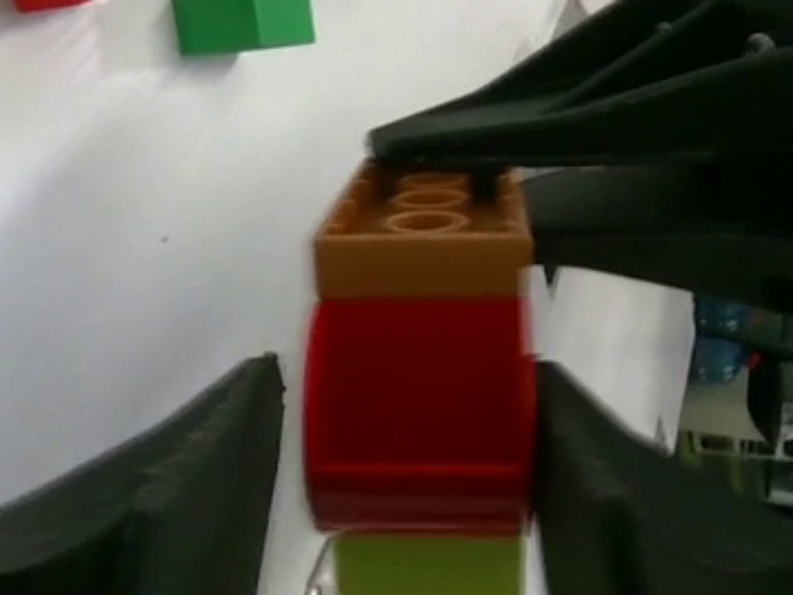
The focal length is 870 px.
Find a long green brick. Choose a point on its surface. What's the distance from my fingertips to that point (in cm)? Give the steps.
Where the fingertips would meet: pixel (397, 380), depth: about 14.9 cm
Long green brick: pixel (392, 576), depth: about 14.4 cm
Ahead = object depth - fingertip depth = 14.4 - 14.9 = -0.5 cm
Right of the fingertips: about -0.1 cm
Down from the fingertips: about 3.2 cm
Distance = sqrt(ahead^2 + right^2 + down^2) = sqrt((-0.5)^2 + (-0.1)^2 + 3.2^2) = 3.2 cm
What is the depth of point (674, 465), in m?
0.096
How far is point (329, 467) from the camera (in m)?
0.127
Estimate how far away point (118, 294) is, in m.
0.255
